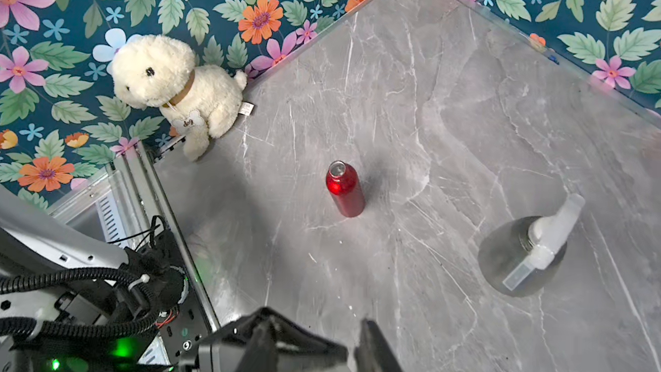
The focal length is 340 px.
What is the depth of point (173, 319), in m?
0.54
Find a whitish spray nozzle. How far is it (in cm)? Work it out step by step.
Position in the image: (551, 228)
Opposite edges: (510, 289), (576, 194)
Size in pixels = √((576 - 510)² + (289 - 194)²) = 116 px
Physical size ≈ 10.8 cm
Depth = focal length · physical size / size in pixels = 340 · 10.8 / 116 = 31.7 cm
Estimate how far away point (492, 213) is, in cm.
51.2
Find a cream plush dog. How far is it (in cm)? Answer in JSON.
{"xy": [157, 76], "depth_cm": 57.1}
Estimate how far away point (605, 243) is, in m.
0.46
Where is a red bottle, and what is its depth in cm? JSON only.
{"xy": [343, 184], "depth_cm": 47.2}
